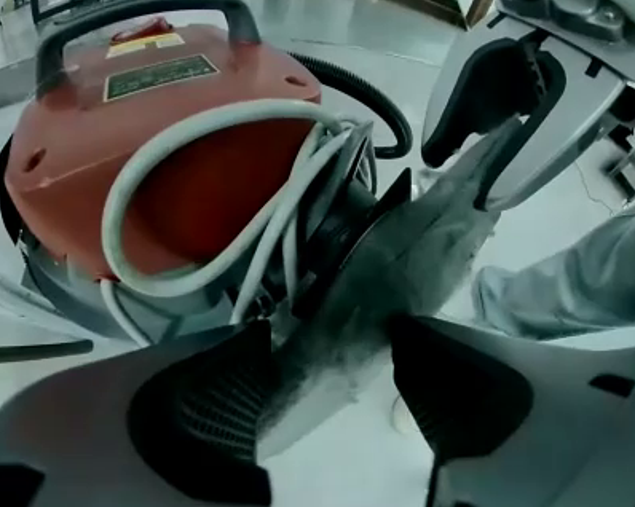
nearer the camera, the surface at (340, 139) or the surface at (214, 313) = the surface at (340, 139)
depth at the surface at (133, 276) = 77 mm
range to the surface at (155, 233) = 87 mm
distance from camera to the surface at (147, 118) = 73 mm
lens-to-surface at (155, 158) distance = 62 mm
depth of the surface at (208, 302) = 147 mm
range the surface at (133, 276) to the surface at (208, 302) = 73 mm
